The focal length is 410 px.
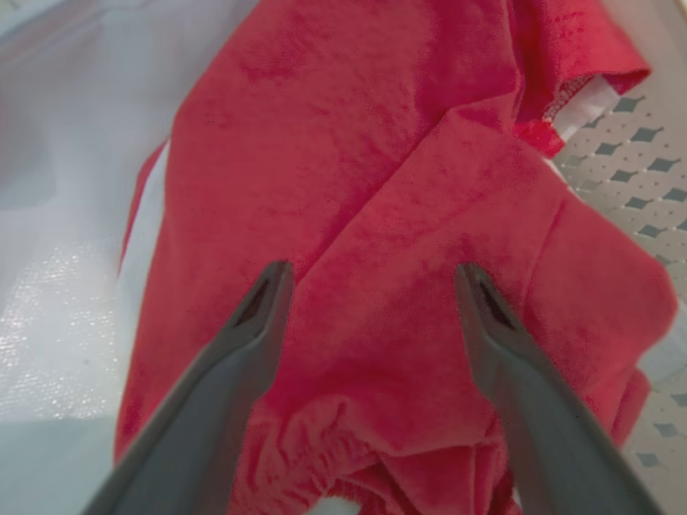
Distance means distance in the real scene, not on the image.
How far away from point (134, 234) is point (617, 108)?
172 millimetres

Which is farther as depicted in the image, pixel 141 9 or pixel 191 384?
pixel 141 9

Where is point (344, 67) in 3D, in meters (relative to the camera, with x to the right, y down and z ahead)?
(0.000, -0.056, 0.119)

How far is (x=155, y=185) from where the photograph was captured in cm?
13.1

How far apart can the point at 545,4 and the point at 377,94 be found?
0.186 feet

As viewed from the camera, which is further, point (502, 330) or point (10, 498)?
point (10, 498)

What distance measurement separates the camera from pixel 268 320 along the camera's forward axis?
0.09 m

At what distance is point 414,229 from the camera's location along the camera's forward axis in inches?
4.49

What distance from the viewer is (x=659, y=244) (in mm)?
151

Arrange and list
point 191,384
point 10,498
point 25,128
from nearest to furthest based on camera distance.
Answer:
point 191,384 < point 25,128 < point 10,498

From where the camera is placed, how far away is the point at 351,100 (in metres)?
0.12

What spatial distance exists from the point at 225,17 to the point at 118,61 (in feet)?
0.11

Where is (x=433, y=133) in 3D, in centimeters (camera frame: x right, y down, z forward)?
(2.7, -3.7, 11.9)

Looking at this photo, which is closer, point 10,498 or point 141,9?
point 141,9

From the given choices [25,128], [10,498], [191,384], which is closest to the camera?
[191,384]

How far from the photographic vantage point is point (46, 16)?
9.1 cm

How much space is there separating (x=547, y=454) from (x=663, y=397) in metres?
0.12

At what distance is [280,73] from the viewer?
0.12m

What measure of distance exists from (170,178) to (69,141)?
2.9cm

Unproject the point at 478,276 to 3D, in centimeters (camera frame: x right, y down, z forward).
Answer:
(3.3, 0.5, 9.6)

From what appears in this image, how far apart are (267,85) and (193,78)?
2.7cm

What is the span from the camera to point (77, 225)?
133mm

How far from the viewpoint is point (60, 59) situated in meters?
0.10
